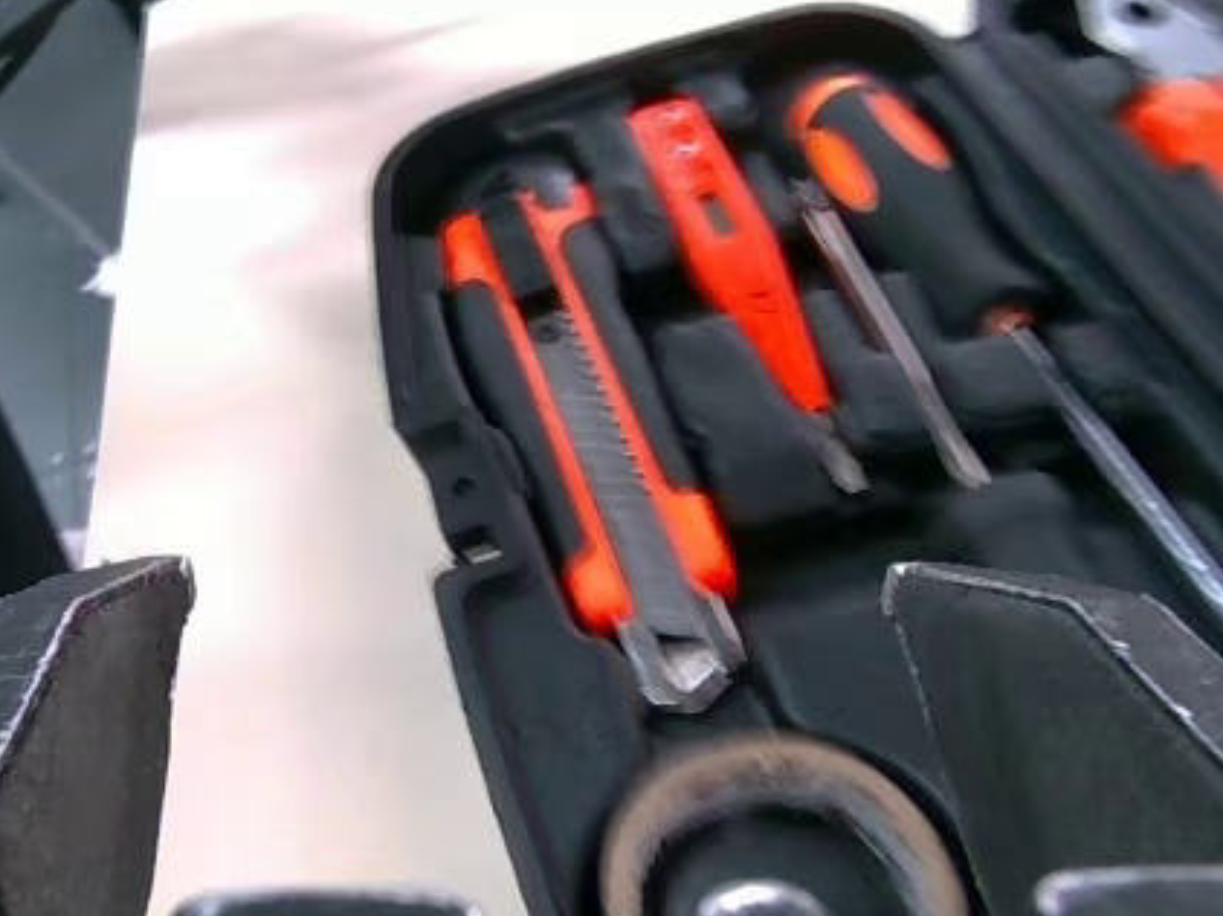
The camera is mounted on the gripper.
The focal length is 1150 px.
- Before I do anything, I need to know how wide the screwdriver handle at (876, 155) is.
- about 24 millimetres
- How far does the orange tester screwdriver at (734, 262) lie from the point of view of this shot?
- about 239 millimetres
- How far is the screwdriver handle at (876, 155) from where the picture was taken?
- about 249 millimetres
